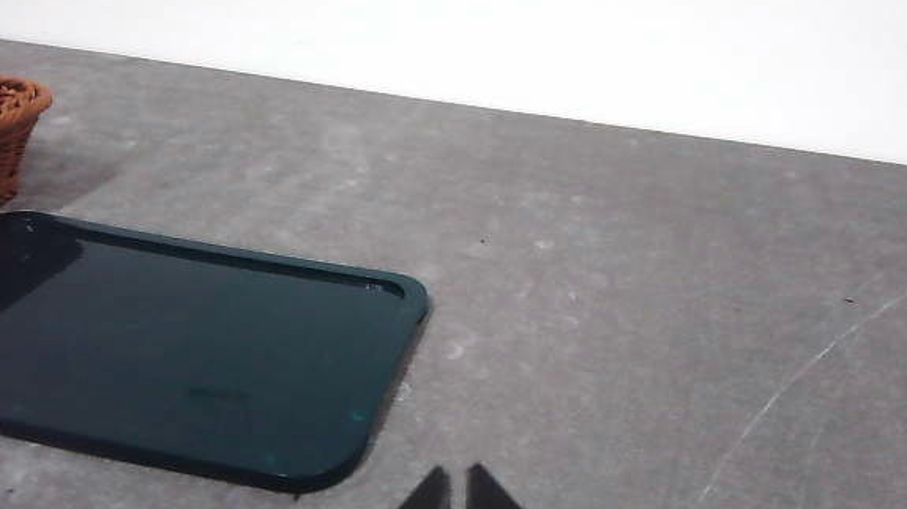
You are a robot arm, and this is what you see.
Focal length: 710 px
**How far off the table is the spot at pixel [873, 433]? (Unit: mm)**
0 millimetres.

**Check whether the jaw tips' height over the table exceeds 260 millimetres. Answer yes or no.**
No.

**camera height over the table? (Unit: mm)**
208 millimetres.

